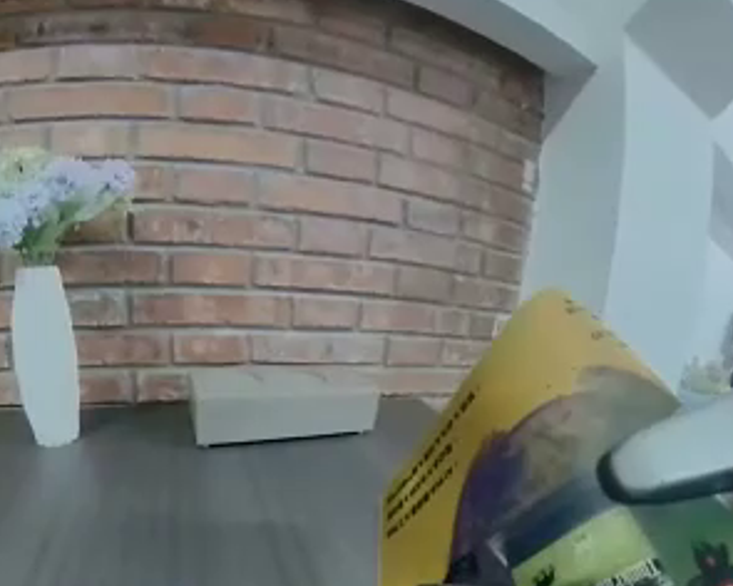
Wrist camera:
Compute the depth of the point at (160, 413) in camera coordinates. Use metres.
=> Looks like 0.462 m.
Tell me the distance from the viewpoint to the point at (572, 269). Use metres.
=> Maybe 0.686 m.
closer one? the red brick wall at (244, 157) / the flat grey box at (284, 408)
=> The flat grey box is in front.
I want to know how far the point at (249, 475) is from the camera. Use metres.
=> The camera is 0.343 m from the point at (249, 475).
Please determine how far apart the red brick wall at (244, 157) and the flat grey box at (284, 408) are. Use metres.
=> Best guess: 0.362 m.
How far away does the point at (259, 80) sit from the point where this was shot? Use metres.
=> Estimated at 0.536 m.
